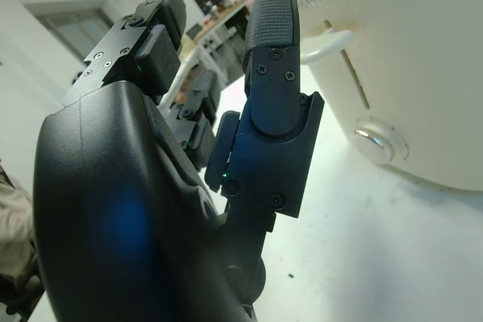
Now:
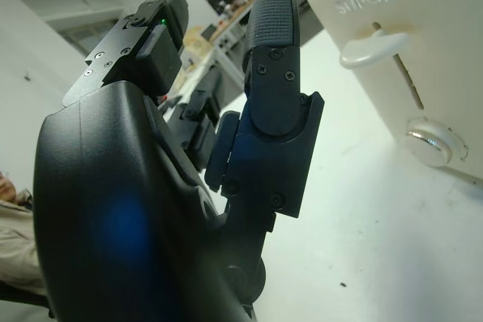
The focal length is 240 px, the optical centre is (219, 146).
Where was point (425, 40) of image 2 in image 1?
[367, 38]
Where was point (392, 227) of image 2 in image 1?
[340, 222]
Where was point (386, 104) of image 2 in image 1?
[339, 103]
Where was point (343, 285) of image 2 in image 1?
[291, 276]
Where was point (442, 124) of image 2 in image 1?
[386, 123]
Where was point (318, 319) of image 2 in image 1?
[265, 309]
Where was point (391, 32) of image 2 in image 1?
[339, 29]
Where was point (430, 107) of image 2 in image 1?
[375, 106]
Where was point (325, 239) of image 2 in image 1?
[280, 233]
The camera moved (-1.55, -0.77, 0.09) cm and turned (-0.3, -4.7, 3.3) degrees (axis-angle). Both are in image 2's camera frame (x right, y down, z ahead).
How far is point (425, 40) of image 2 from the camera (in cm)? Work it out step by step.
Same point in image 1: (367, 38)
Lens distortion: small
Corrected for the turn = (367, 38) rotated by (0.3, 4.7, -3.3) degrees = (389, 21)
Parallax in x = 389 - 425 = -36 px
Pixels from centre = 389 - 219 = 170 px
Depth = (focal length * move right - pixels from centre * move ahead) / parallax = (240 * (-1.55) - 170 * 0.09) / (-36) = (-372 - 15.3) / (-36) = -387.3 / (-36) = 10.8 cm
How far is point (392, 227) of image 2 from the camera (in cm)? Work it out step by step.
Same point in image 1: (340, 222)
Lens distortion: small
Corrected for the turn = (340, 222) rotated by (0.3, 4.7, -3.3) degrees = (370, 216)
Parallax in x = 370 - 392 = -22 px
Pixels from centre = 370 - 219 = 151 px
Depth = (focal length * move right - pixels from centre * move ahead) / parallax = (240 * (-1.55) - 151 * 0.09) / (-22) = (-372 - 13.59) / (-22) = -385.59 / (-22) = 17.5 cm
